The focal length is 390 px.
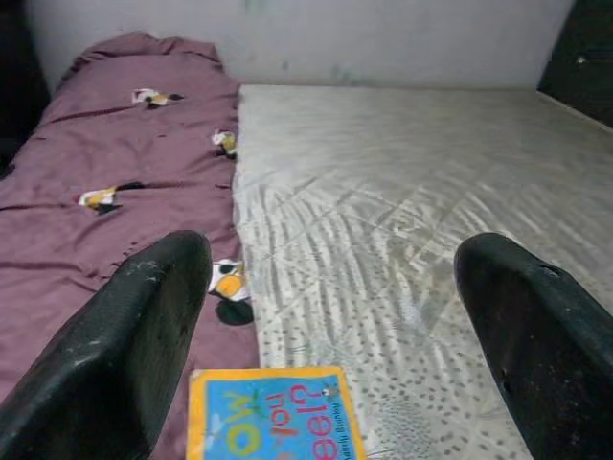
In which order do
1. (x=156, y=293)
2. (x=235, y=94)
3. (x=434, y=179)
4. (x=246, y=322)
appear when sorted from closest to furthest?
(x=156, y=293), (x=246, y=322), (x=434, y=179), (x=235, y=94)

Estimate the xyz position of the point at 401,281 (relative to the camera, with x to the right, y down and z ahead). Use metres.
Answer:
(0.149, 0.081, 0.626)

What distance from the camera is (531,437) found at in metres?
0.072

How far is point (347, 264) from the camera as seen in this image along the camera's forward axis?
0.650 meters

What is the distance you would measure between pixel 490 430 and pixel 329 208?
46.2 cm

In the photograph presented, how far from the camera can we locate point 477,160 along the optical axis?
1003 mm

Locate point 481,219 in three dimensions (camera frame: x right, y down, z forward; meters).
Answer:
(0.347, -0.022, 0.782)

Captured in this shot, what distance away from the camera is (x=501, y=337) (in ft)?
0.269

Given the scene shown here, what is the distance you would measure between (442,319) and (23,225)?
0.679 metres

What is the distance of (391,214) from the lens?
2.541ft

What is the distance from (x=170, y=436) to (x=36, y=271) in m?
0.337

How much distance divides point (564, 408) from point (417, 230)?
0.696m

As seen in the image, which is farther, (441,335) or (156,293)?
(441,335)

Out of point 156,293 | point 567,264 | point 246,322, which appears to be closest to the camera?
point 156,293

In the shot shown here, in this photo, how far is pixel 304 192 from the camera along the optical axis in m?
0.816

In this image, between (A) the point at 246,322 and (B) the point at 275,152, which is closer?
(A) the point at 246,322

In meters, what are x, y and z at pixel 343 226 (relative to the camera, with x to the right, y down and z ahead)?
(0.065, -0.008, 0.731)

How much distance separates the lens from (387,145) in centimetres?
103.5

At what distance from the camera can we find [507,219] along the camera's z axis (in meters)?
0.789

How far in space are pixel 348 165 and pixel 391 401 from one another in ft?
1.909

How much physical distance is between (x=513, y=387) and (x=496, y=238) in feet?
0.113

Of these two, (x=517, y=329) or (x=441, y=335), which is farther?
(x=441, y=335)

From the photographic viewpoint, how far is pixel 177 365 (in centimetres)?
8.3
